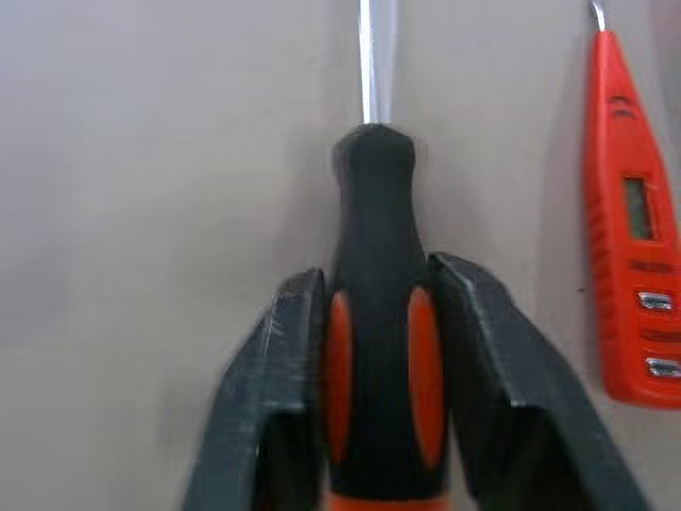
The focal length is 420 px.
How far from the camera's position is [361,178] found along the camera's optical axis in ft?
0.308

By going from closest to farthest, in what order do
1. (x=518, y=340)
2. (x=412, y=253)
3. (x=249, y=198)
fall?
(x=518, y=340), (x=412, y=253), (x=249, y=198)

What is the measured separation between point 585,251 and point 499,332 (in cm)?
5.6

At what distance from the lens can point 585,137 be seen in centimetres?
11.5

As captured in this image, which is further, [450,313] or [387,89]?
[387,89]

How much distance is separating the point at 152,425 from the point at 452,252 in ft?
0.258

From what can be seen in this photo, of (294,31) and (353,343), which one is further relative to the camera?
(294,31)

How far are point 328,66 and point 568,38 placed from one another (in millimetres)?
74

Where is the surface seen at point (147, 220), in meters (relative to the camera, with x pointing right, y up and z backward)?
(-0.048, 0.009, -0.105)

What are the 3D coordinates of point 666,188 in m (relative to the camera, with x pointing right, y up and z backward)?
(0.082, 0.017, -0.105)

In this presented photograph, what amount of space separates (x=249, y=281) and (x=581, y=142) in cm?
9.7

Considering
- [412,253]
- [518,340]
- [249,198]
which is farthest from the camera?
[249,198]

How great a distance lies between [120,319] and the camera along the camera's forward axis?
97mm

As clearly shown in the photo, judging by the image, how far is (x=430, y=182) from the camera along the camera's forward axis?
110 mm

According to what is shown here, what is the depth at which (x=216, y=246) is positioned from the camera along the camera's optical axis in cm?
10.4

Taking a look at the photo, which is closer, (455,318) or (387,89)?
(455,318)

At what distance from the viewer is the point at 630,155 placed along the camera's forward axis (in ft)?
0.356

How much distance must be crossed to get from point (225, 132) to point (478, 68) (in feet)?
0.242

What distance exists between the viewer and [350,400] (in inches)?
2.91

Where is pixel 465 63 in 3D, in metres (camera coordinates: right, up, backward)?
(0.036, 0.056, -0.120)

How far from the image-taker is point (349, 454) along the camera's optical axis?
2.86 inches

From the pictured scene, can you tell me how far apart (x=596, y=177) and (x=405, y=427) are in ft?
0.271

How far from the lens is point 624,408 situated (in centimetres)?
9.2
